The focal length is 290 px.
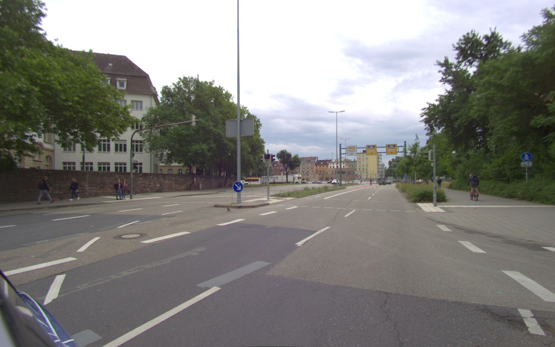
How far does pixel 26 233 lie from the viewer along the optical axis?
7573mm

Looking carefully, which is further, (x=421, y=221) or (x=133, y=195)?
(x=133, y=195)

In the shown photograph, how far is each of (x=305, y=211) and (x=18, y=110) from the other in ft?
49.0

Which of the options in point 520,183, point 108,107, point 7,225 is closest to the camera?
point 7,225

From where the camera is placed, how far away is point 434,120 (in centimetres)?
3483

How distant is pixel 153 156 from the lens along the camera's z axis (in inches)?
1885

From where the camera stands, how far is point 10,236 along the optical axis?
282 inches

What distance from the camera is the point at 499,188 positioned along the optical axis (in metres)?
22.6

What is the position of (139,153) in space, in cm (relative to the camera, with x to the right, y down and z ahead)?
(-2131, -292, 4585)

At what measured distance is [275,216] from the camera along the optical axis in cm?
1116

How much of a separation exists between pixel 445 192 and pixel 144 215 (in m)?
18.7

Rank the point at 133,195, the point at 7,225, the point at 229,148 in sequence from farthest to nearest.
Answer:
the point at 229,148, the point at 133,195, the point at 7,225

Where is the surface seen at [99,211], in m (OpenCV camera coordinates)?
(-7.88, 1.73, 13.08)

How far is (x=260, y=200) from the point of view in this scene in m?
18.5

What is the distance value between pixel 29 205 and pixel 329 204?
59.5 feet

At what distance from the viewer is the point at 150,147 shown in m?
40.8

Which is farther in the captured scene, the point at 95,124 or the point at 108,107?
the point at 108,107

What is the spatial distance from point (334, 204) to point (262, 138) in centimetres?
3834

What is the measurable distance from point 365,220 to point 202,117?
3558cm

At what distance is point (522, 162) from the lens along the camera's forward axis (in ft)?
76.5

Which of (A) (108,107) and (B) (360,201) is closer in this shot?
(B) (360,201)

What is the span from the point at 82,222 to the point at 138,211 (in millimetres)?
3047

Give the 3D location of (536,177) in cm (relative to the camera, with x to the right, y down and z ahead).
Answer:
(1668, 33, 1830)
